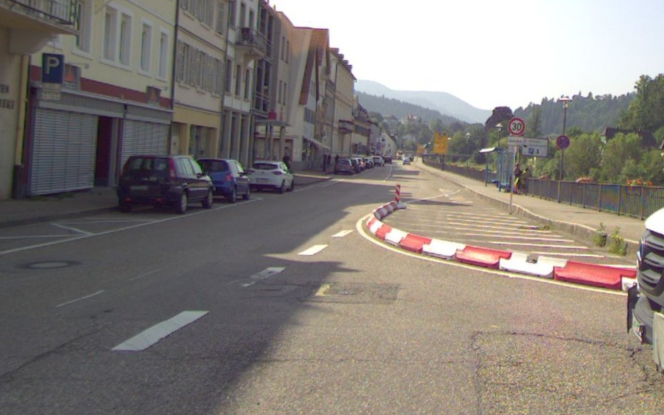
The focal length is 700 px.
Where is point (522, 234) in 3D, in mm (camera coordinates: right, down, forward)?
(4012, 554, 14372)

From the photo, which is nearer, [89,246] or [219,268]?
[219,268]

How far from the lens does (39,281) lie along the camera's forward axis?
8.67m

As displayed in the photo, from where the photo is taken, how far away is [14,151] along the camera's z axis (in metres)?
19.1

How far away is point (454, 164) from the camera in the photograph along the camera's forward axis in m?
78.0

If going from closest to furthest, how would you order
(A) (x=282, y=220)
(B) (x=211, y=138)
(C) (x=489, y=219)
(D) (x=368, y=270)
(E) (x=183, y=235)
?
(D) (x=368, y=270) < (E) (x=183, y=235) < (A) (x=282, y=220) < (C) (x=489, y=219) < (B) (x=211, y=138)

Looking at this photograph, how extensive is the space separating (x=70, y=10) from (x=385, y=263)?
51.9ft

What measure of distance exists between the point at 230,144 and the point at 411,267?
33318 mm

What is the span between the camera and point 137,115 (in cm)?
2665

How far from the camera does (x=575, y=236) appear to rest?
1385cm

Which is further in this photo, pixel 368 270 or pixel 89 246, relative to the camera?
pixel 89 246

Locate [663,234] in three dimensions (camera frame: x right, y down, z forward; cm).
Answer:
(211, 18, 421)

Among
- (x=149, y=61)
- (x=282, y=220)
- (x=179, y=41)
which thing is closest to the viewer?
(x=282, y=220)

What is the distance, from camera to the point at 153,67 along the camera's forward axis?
2906cm

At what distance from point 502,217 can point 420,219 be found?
258cm

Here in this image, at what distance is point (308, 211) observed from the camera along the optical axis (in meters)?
20.8

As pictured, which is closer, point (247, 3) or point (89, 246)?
point (89, 246)

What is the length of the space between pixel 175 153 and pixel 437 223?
59.8ft

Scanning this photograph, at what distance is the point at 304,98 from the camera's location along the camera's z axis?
68244 millimetres

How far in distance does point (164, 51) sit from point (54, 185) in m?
9.96

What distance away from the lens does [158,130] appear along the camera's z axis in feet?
95.6

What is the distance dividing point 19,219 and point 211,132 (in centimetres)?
2223

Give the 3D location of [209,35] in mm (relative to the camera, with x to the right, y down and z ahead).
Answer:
(-5942, -8239, 35503)
